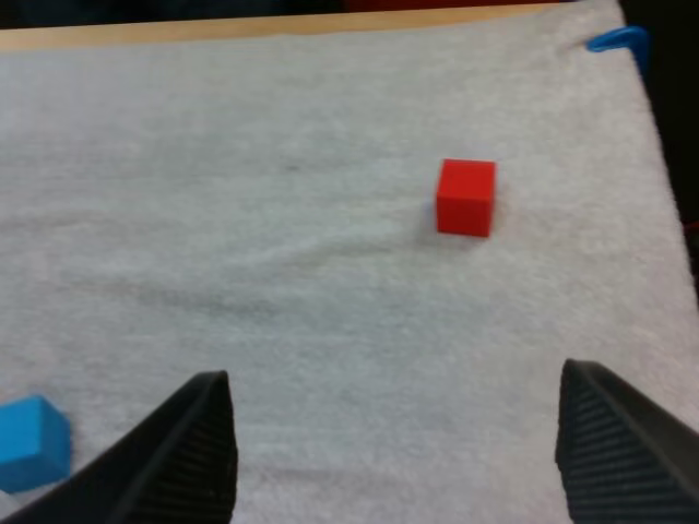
**Does the red cube located at <464, 199> need to move down or up in the image so that it reaches the blue cube located at <35, 431>?**
down

**To bring the red cube located at <464, 199> to the blue cube located at <35, 431>, is the motion to the right or to the left in the image?**
left

**Is the red cube located at <464, 199> less than 2 cm wide?**
no

